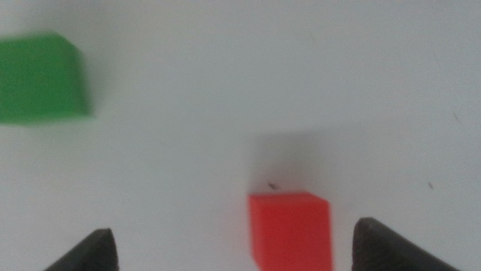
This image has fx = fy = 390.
wrist-cam fingertip alignment to the green cube near (32, 63) (meters; positive means left and down) = [0.119, -0.035]
the red cube near (290, 215) separation from fingertips (meters) = 0.124
TCP to the green cube near (32, 63) along tool axis (meters) = 0.137
